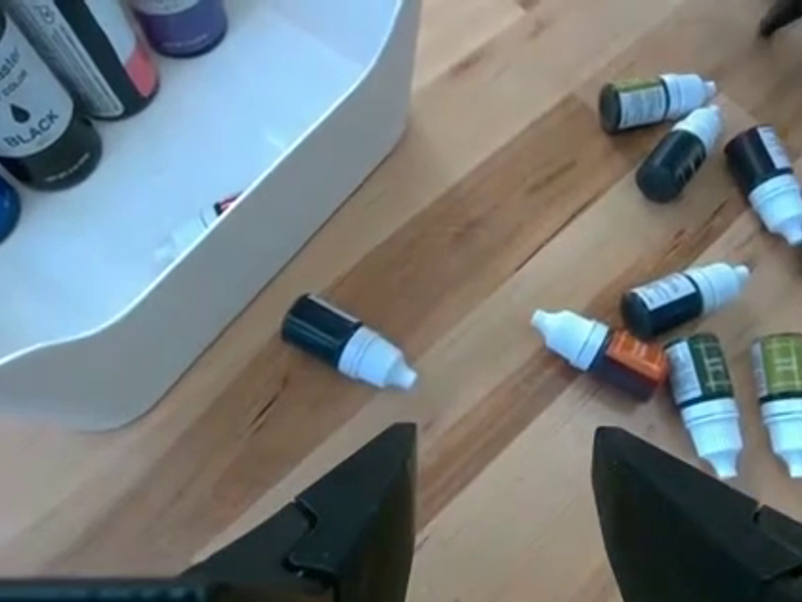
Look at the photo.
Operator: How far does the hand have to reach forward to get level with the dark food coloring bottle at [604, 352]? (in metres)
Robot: 0.104 m or so.
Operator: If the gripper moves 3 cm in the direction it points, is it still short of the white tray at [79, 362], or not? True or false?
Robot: true
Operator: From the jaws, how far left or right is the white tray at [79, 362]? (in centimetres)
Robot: It's 11.0 cm left.
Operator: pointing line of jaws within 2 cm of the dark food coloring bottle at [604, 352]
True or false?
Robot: false
